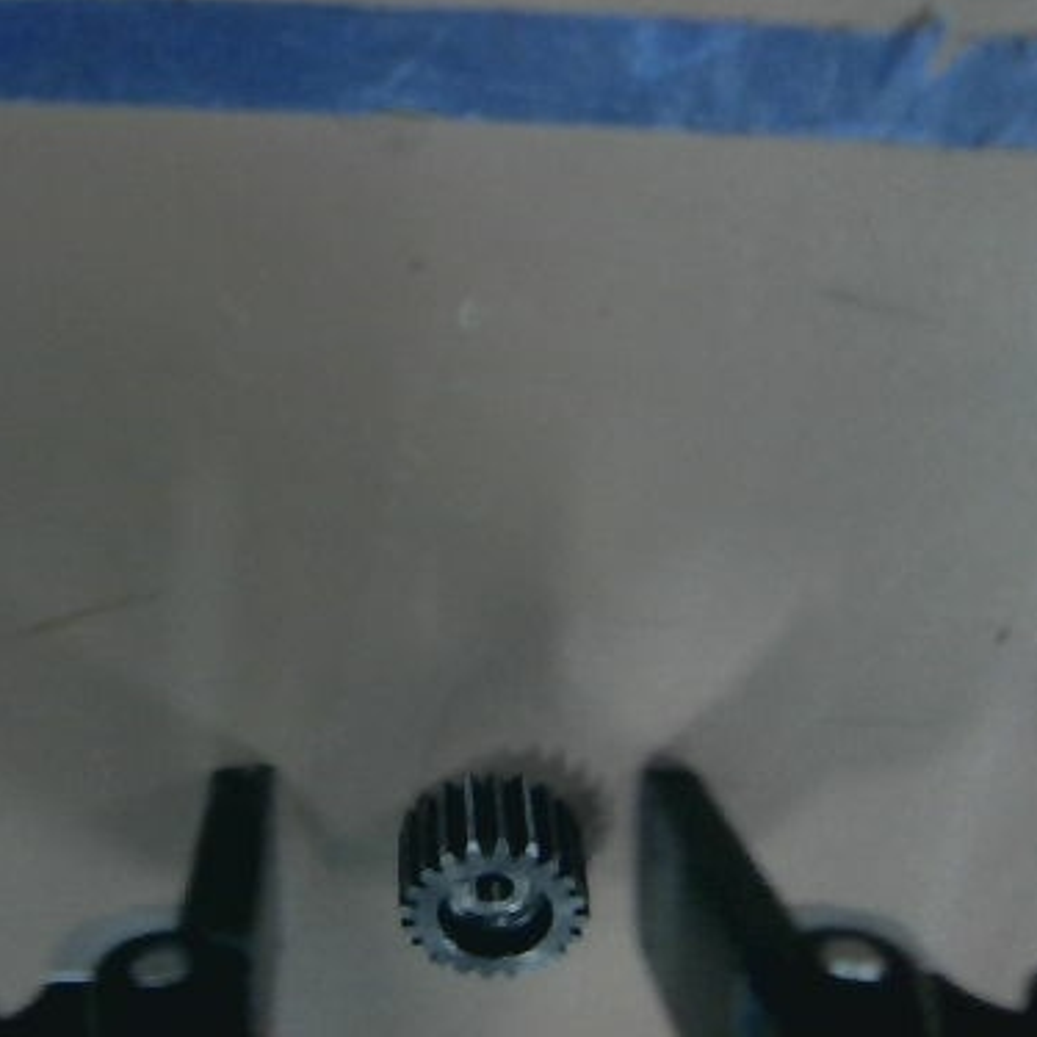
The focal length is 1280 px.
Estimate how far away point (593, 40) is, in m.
0.115
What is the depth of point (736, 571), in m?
0.138
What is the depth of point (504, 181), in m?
0.121
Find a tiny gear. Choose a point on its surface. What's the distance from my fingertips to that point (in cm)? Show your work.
Where the fingertips would meet: pixel (455, 838), depth ≈ 16.0 cm
Tiny gear: pixel (493, 872), depth ≈ 14.6 cm
Forward = object depth - fingertip depth = 14.6 - 16.0 = -1.4 cm
Right of the fingertips ≈ 0.3 cm
Down from the fingertips ≈ -0.1 cm
Distance = sqrt(forward^2 + right^2 + down^2) = sqrt((-1.4)^2 + 0.3^2 + (-0.1)^2) = 1.4 cm
